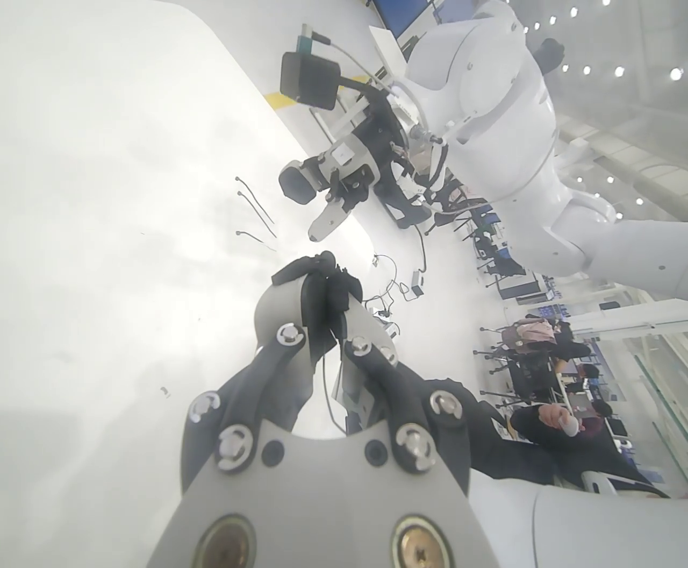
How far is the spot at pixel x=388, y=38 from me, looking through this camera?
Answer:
1.80m
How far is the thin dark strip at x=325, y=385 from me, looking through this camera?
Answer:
0.39m
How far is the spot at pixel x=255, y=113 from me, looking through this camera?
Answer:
0.47m
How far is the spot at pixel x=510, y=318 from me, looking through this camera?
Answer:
4.28m
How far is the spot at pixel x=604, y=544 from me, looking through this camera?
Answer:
0.20m
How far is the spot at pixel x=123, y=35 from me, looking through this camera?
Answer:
0.32m
